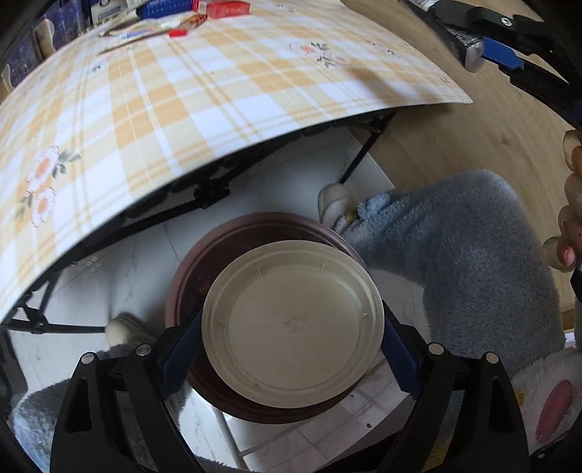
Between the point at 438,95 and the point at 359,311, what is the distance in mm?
356

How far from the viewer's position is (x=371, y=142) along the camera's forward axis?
1.606ft

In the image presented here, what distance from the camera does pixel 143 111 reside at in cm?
10.7

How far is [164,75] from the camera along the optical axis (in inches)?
4.74

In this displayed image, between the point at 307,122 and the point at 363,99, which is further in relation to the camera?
the point at 363,99

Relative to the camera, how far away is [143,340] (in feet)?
1.255

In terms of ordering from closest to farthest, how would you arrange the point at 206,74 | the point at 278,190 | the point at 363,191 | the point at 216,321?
1. the point at 216,321
2. the point at 206,74
3. the point at 278,190
4. the point at 363,191

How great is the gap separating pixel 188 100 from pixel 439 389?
0.193 metres

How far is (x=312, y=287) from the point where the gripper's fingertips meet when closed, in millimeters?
30

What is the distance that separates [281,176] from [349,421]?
33.71 inches

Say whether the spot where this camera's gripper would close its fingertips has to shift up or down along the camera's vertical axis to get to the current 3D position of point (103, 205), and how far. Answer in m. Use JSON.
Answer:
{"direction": "up", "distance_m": 0.054}

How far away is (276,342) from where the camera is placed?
0.095m

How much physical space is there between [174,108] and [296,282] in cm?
13.2

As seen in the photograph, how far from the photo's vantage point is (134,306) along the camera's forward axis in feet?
1.568

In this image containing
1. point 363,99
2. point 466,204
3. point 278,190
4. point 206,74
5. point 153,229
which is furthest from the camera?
point 278,190

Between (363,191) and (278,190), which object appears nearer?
(278,190)

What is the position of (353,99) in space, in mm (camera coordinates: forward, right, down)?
(155, 53, -120)

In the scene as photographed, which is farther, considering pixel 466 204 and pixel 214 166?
pixel 466 204

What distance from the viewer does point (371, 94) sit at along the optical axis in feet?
0.547

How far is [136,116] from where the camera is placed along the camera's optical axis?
0.104 meters

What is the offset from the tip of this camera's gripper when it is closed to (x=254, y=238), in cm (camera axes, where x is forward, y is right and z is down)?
(16.8, -4.6, -3.9)

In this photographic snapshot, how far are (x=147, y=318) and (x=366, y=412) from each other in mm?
757

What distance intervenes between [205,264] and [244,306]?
0.182 m

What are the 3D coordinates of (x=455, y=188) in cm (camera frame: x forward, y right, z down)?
(23.2, 22.1, -7.2)

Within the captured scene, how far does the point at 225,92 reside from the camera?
0.125m

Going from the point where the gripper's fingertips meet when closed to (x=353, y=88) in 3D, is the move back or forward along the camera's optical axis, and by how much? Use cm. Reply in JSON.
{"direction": "forward", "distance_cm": 3.1}

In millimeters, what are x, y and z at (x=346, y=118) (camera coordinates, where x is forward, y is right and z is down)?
(145, 42, -92)
